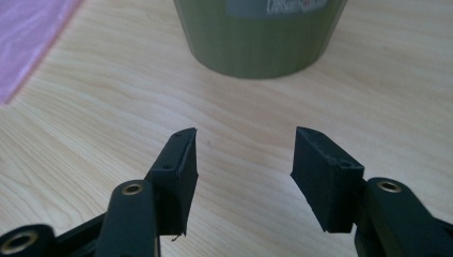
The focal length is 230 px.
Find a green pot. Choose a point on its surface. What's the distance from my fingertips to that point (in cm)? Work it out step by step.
Where the fingertips would meet: pixel (244, 142), depth ≈ 11.2 cm
Green pot: pixel (256, 39), depth ≈ 19.0 cm
Forward = object depth − fingertip depth = 19.0 − 11.2 = 7.8 cm
Right of the fingertips ≈ 1.7 cm
Down from the fingertips ≈ -8.0 cm
Straight-line distance = √(forward² + right² + down²) = √(7.8² + 1.7² + (-8.0)²) = 11.3 cm
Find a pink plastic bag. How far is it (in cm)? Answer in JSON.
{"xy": [33, 18], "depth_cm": 33.3}
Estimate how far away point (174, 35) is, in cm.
28.4
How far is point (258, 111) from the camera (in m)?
0.21
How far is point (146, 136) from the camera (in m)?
0.20
